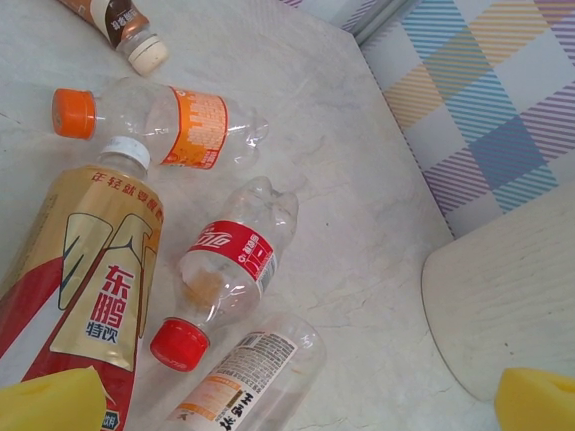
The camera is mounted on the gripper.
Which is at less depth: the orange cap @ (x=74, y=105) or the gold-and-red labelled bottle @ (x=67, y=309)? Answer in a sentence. Between the orange cap @ (x=74, y=105) and the gold-and-red labelled bottle @ (x=67, y=309), the lens is nearest to the gold-and-red labelled bottle.
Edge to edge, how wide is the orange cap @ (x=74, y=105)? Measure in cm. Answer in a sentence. The orange cap @ (x=74, y=105) has a width of 2.6 centimeters.
